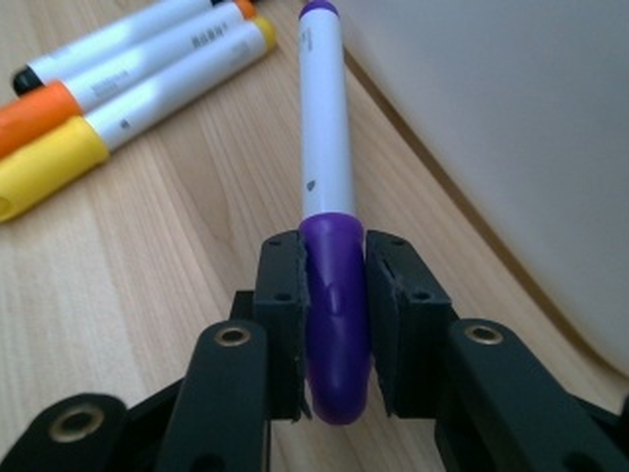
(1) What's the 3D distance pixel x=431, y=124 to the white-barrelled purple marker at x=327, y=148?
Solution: Roughly 4.8 cm in a straight line.
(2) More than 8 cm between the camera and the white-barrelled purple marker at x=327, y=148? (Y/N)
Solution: Y
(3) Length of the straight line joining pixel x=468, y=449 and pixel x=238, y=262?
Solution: Approximately 9.2 cm.
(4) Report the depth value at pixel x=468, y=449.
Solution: Close to 6.6 cm.
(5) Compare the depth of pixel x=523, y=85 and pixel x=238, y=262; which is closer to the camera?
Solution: Pixel x=523, y=85, I think.
